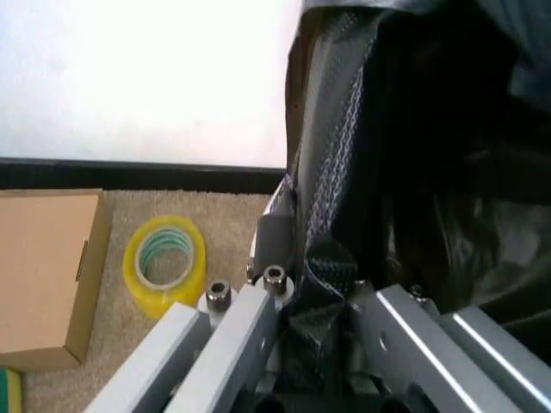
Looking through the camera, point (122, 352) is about 40 centimeters away.
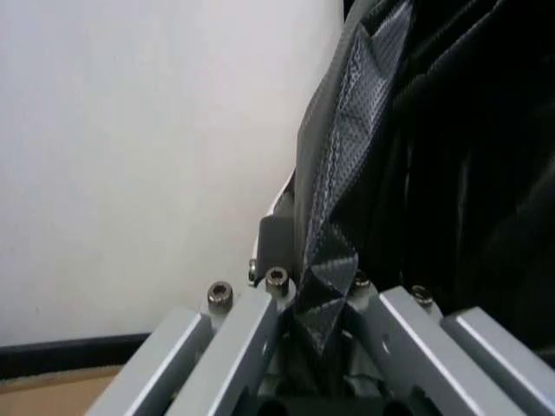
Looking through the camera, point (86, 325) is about 48 centimeters away.
